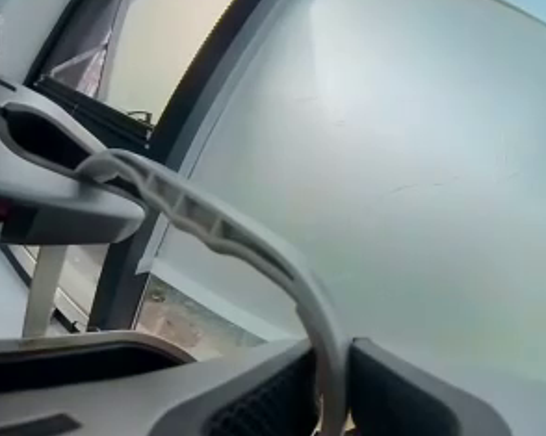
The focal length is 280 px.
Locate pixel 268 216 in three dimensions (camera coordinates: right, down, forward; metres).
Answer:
(-0.013, -0.005, 0.758)

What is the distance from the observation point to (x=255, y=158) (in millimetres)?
780

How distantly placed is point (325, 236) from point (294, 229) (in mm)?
85

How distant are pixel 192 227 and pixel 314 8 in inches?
36.62

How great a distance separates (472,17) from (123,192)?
0.997 meters

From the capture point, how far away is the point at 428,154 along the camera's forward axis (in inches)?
24.87

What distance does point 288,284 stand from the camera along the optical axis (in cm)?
10.1

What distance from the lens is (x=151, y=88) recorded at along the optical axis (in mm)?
1144

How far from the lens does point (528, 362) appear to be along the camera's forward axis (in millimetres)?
515

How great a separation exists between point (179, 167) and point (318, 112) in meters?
0.414

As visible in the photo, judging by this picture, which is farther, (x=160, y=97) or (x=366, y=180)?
(x=160, y=97)

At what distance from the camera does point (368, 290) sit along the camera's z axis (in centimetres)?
66.5

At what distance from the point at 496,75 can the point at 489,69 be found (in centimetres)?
2.7

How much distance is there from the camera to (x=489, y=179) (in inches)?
22.69

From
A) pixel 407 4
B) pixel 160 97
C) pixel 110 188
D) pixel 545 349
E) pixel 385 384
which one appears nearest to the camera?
pixel 385 384

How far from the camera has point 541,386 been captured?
0.487 meters

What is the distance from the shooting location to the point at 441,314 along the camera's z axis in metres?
0.603

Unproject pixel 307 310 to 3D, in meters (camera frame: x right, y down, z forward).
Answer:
(0.011, 0.033, 0.097)

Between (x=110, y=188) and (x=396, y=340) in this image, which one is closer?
(x=110, y=188)

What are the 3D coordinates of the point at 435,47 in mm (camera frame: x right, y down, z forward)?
(442, -498, 631)

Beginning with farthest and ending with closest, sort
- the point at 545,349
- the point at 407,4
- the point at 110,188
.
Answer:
the point at 407,4, the point at 545,349, the point at 110,188

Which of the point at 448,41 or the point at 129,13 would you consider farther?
the point at 129,13

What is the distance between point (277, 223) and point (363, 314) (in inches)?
12.76
